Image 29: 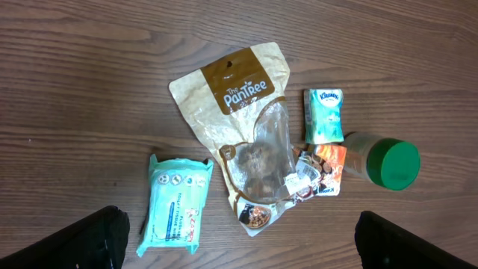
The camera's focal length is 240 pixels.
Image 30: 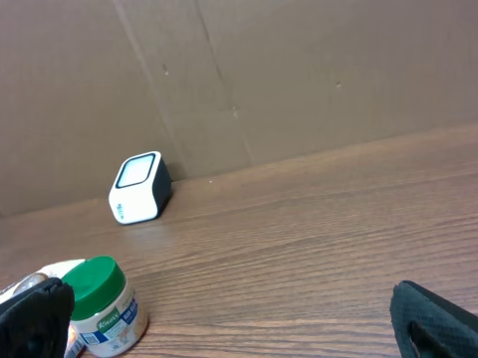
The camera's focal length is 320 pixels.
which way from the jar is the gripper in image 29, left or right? left
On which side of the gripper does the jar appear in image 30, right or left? left
